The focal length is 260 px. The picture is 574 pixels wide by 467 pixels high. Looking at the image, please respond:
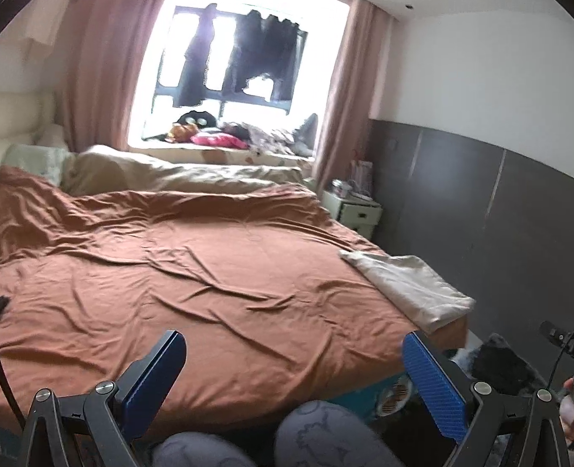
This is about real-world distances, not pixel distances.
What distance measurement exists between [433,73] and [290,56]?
1190 mm

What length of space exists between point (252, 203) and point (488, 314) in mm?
1506

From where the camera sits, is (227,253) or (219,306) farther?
(227,253)

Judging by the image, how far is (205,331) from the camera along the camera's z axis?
459mm

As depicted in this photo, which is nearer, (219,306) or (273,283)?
(219,306)

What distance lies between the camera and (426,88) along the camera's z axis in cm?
155.0

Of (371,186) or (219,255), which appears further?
(371,186)

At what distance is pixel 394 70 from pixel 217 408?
2486mm

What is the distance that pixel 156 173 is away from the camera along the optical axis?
1147mm

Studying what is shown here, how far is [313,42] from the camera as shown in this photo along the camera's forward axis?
6.858ft

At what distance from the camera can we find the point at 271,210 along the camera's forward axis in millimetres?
1094

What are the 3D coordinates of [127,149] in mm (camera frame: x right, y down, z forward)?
(-1044, -578, 1414)

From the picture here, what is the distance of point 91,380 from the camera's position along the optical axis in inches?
10.77

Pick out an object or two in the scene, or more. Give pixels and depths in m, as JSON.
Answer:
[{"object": "rumpled brown sheet", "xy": [172, 267], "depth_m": 0.638}]

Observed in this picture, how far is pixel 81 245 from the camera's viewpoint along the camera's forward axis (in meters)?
0.625

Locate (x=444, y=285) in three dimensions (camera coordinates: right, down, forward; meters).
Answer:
(0.543, 0.169, 0.762)

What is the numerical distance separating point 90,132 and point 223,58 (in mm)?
1305

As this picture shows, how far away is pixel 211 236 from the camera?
0.863m
